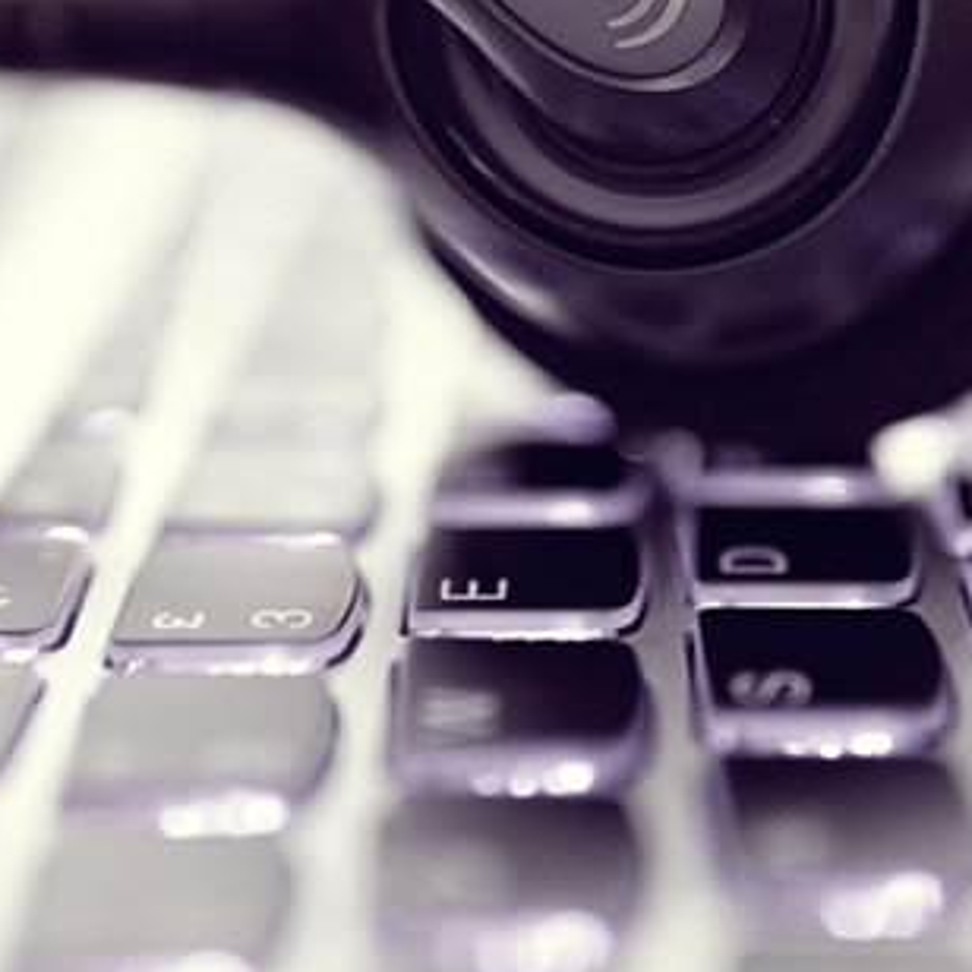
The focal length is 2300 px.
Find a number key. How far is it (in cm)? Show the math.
Location: (238, 607)
Opposite edges: (112, 629), (361, 598)
Span in pixels = √((361 − 112)² + (629 − 598)²) = 251 px
True span ≈ 1.5 cm
Distance from the camera = focal length × true span ÷ span in pixels = 2300 × 1.5 ÷ 251 = 13.7 cm
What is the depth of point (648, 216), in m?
0.143
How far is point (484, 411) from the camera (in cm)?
16.4
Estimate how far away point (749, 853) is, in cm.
12.4
